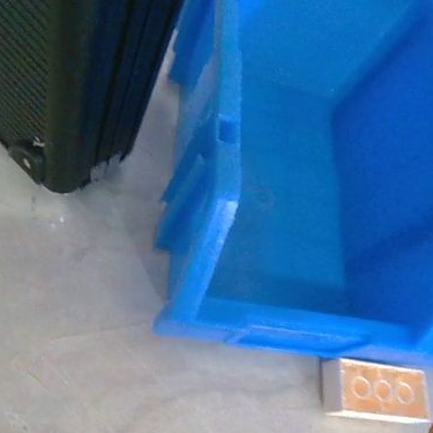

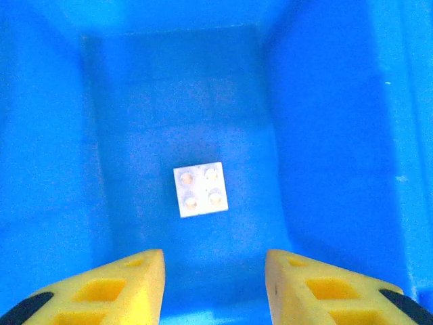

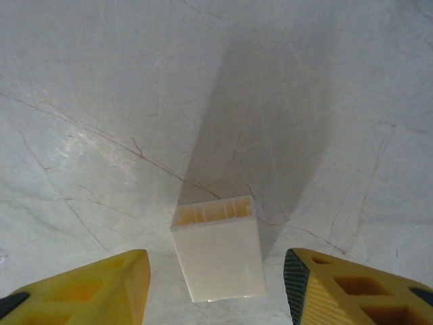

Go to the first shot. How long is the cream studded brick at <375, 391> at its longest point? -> Maybe 2.7 inches.
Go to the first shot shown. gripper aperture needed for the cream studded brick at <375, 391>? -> 1.3 inches, roughly.
